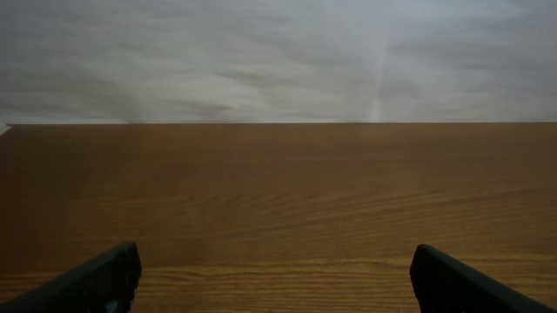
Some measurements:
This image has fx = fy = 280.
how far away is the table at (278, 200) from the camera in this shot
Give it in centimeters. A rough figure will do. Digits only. 40
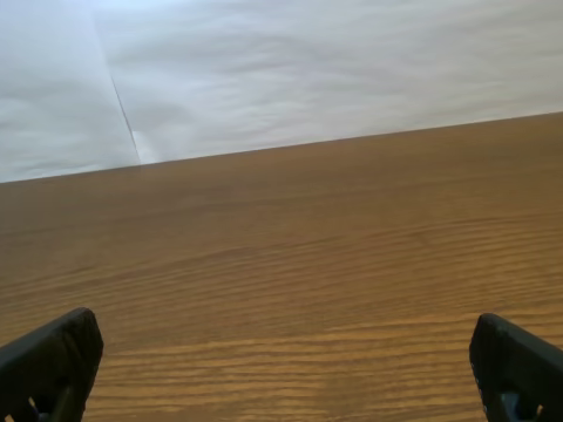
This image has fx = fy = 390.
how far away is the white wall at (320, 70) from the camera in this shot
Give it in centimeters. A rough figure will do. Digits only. 57
